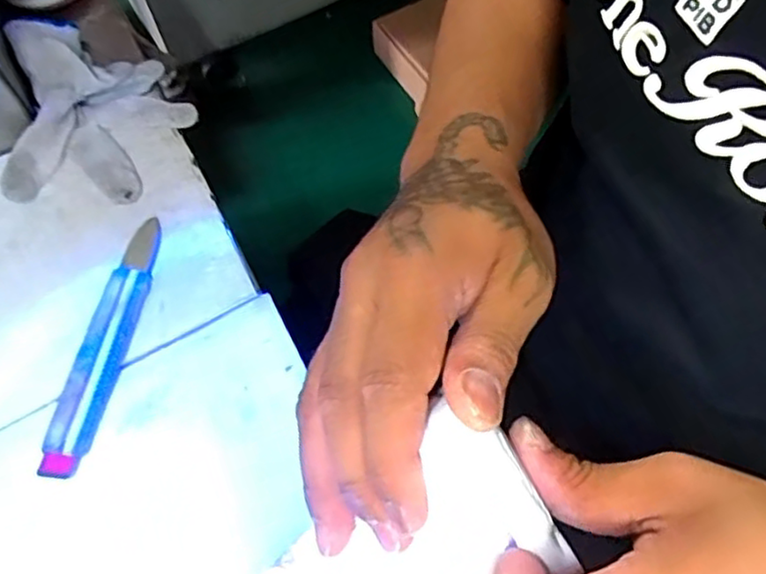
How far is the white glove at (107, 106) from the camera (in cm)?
51.1
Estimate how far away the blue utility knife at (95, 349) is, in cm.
42.9
